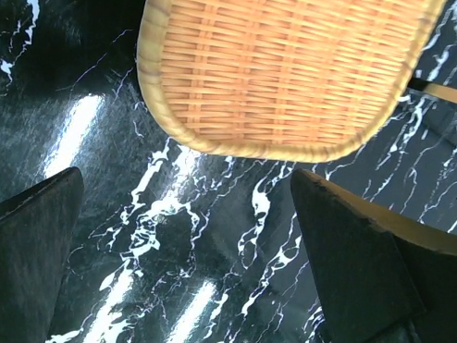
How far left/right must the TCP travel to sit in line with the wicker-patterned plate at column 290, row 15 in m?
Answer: right: 0.058 m
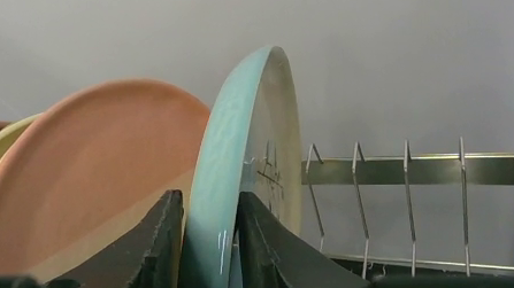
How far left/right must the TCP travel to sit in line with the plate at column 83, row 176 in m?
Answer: left: 0.055 m
